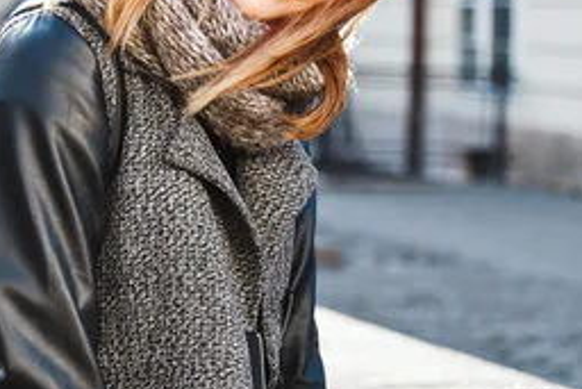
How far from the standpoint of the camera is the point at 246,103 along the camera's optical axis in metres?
2.52

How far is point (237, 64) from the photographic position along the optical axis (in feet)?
8.20

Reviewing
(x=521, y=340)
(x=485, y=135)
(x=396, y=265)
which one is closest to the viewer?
(x=521, y=340)

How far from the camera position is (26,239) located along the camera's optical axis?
89.5 inches

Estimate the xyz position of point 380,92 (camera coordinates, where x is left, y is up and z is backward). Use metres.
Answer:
(-0.66, 0.76, -16.02)

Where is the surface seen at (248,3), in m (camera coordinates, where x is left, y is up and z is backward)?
(0.05, 0.23, -2.62)

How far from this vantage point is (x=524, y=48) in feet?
47.0

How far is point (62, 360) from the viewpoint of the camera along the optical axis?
2284mm

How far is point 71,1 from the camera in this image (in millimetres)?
2436

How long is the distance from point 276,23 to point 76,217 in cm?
48

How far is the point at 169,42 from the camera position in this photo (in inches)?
95.4

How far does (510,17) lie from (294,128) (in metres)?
12.2

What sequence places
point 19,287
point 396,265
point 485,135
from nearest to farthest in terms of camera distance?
point 19,287
point 396,265
point 485,135

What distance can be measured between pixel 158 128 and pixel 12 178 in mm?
202

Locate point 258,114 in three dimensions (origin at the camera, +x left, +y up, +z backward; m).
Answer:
(0.04, 0.09, -2.54)

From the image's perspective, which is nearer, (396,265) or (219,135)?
(219,135)

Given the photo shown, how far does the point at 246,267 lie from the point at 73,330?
331mm

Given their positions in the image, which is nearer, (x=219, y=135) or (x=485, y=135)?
(x=219, y=135)

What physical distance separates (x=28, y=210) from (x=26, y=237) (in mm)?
29

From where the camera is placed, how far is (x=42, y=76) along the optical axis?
91.2 inches

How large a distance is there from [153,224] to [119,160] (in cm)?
8

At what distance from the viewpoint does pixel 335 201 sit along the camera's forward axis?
13.3 meters

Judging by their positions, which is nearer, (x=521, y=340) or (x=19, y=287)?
(x=19, y=287)
